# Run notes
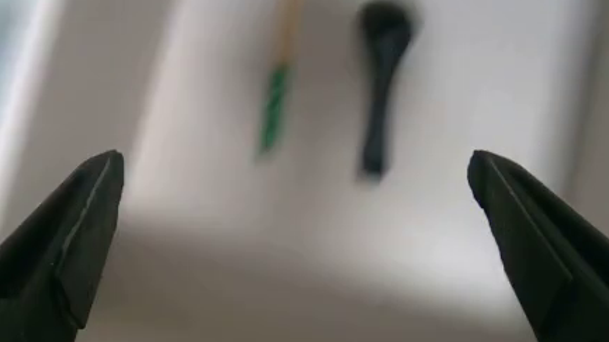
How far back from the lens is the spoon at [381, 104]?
Somewhere near 372 millimeters.

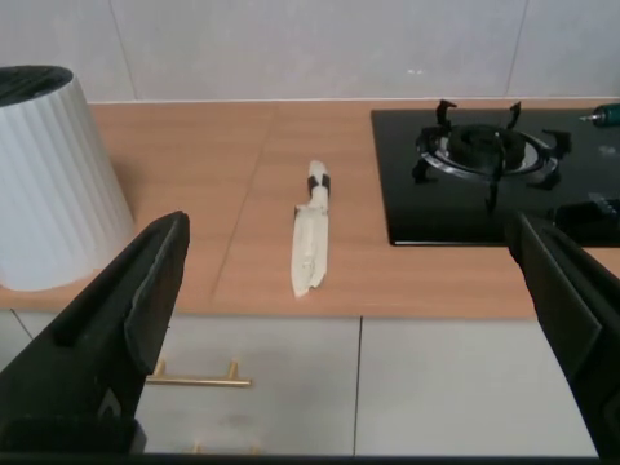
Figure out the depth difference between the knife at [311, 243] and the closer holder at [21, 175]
104 millimeters more distance.

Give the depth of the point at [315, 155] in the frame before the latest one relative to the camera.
Around 378 millimeters.

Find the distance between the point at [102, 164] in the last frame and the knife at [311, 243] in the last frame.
I get 249 millimeters.

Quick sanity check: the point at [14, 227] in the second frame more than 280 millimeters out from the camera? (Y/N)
Y

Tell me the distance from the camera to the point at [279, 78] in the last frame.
Approximately 876 millimeters.

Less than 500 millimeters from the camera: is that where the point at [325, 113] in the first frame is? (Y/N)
Y

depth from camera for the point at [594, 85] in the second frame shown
Its depth is about 835 millimeters.

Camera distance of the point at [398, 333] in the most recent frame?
The depth is 474 millimeters.

